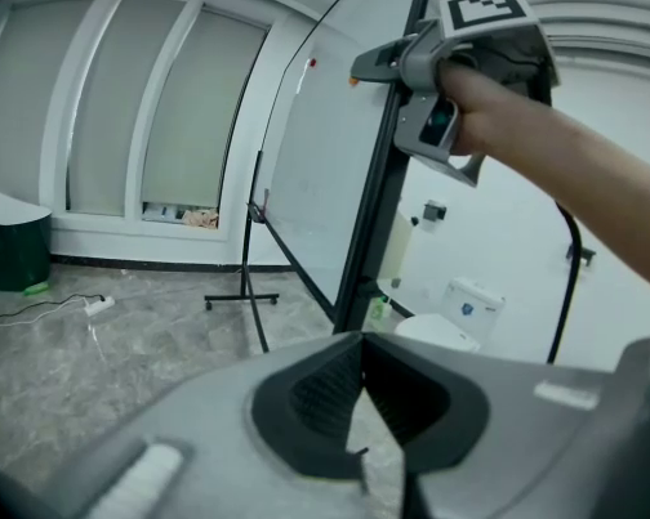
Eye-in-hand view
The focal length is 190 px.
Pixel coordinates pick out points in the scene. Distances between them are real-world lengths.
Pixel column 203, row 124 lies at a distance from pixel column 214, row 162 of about 0.34 m.
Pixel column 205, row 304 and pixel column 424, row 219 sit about 1.79 m from each other.
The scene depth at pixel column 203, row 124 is 1.27 m.
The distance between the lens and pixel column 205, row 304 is 1.29 m.
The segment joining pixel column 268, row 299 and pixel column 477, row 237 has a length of 1.62 m.
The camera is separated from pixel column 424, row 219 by 1.45 m.
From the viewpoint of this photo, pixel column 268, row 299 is 1.55 m away.
